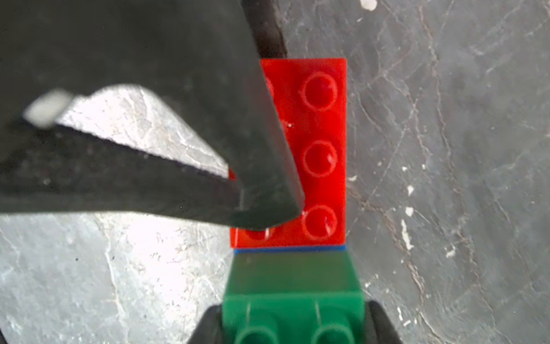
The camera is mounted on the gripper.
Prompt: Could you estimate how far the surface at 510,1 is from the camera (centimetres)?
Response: 14.9 cm

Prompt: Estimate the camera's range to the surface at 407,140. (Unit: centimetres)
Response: 16.3 cm

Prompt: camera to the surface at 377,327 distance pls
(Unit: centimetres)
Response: 8.8 cm

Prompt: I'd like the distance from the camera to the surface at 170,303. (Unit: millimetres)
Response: 175 mm

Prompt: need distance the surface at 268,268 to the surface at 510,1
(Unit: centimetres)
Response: 14.5 cm

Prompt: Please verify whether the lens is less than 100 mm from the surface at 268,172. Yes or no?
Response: yes

